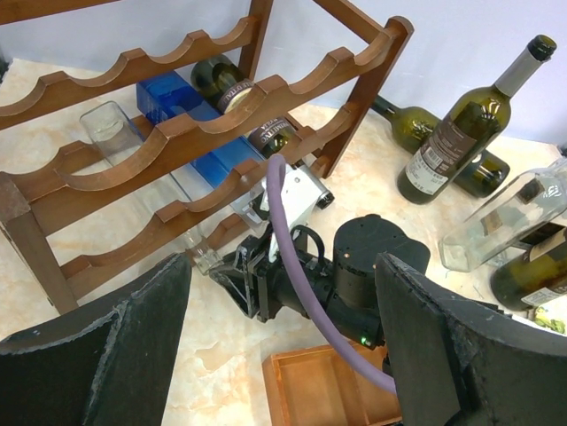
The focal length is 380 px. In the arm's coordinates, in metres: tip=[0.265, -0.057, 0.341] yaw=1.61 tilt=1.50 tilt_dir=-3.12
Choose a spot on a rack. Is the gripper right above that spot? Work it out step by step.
Rack: at (34, 201)
Spot straight below the gripper: (204, 406)
Error right in the image ≈ -0.123 m
Error up in the image ≈ 0.055 m
Image right, in the arm's axes = (cos(yaw), sin(yaw)) = (cos(1.61), sin(1.61)) = (-0.039, 0.999)
Image up, in the arm's axes = (-sin(yaw), cos(yaw)) = (-0.999, -0.039)
Move = error right * image right + error up * image up = -0.123 * (-0.039, 0.999) + 0.055 * (-0.999, -0.039) = (-0.050, -0.125) m
New position = tip + move = (0.265, -0.057) + (-0.050, -0.125) = (0.215, -0.182) m
Length of the move = sqrt((-0.050)^2 + (-0.125)^2) = 0.135 m
Lined up (within 0.02 m)? 0.135 >= 0.02, so no
